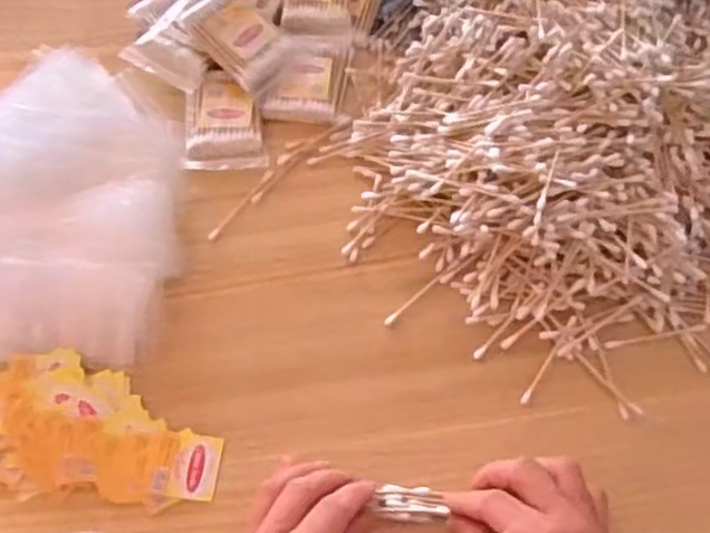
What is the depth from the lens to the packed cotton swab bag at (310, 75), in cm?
58.3
